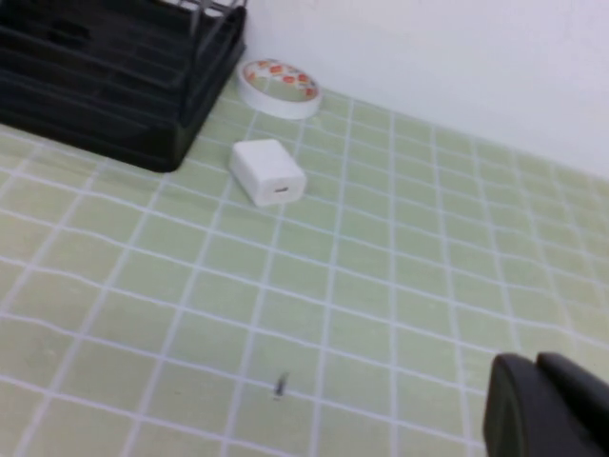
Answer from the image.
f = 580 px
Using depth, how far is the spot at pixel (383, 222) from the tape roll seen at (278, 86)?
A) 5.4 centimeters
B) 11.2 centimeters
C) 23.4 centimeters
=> C)
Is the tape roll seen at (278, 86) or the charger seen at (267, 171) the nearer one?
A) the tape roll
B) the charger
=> B)
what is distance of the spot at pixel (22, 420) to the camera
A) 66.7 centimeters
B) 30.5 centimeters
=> B)
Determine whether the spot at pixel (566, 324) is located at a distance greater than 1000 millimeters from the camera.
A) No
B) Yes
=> A)
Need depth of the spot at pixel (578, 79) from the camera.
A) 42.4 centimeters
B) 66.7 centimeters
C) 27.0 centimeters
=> B)
